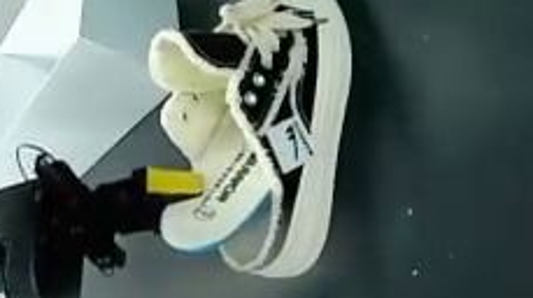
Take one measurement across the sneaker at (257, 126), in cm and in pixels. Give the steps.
True size: about 13.8 cm
Edges: (164, 126), (340, 126)
Size in pixels = 340 - 164 = 176 px
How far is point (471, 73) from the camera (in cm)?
29.2
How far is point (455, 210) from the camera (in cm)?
28.6
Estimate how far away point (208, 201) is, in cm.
35.2
